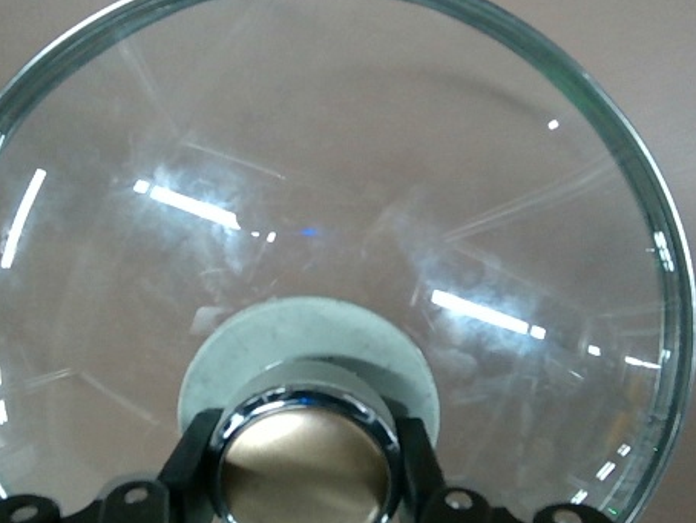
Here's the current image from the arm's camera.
Give the depth of pixel column 233, row 252 relative to the camera.
32.1 centimetres

Which one is farther, camera-wise: the lid knob near column 307, row 476 or pixel column 80, row 227?
Pixel column 80, row 227

Which is at less depth: pixel column 292, row 394 or pixel column 92, row 391?
Pixel column 292, row 394

Estimate how far from the lens pixel column 483, row 54 is.
30.7 centimetres

What is the distance between the camera and pixel column 659, row 141?
31.6 centimetres

Say the depth of pixel column 192, row 339.
33.3 centimetres

